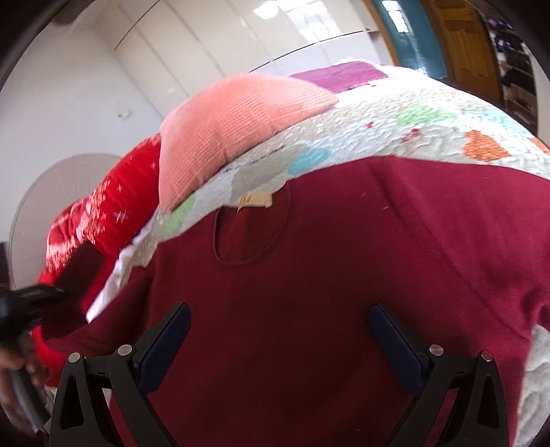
What distance is point column 356, row 178 from the camera at (cm)? Answer: 17
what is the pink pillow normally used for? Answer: it's normally used for resting your head on or leaning against.
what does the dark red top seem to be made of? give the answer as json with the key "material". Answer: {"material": "fabric"}
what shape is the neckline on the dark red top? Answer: it's a rounded, curved neckline.
